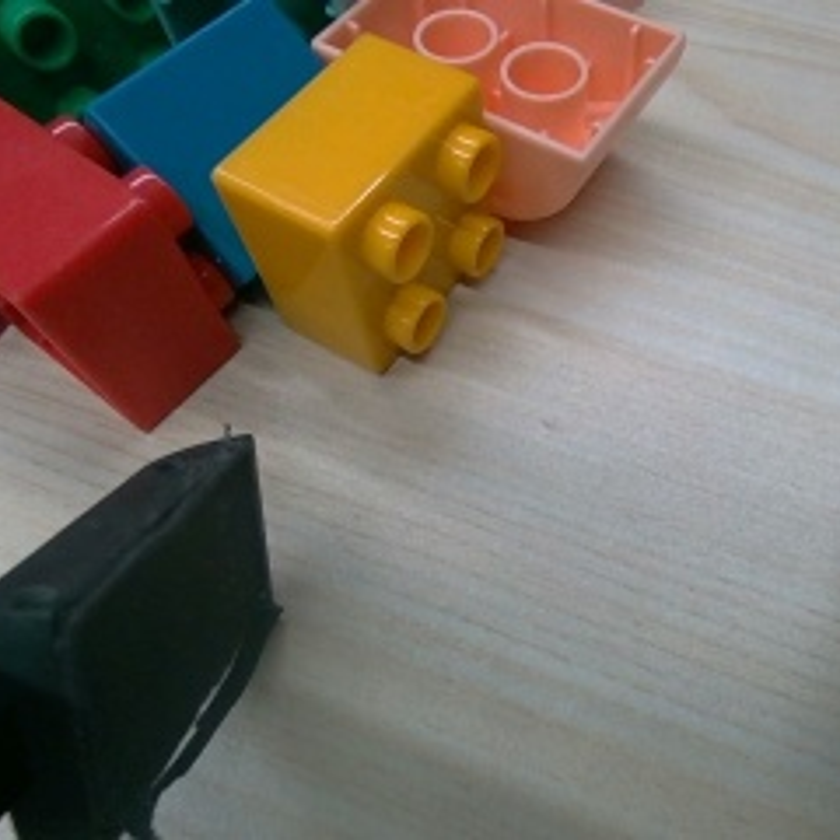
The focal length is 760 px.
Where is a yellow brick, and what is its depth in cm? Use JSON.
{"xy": [365, 201], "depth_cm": 8.9}
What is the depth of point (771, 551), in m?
0.102
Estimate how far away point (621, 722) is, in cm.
9.2
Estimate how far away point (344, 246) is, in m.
0.090
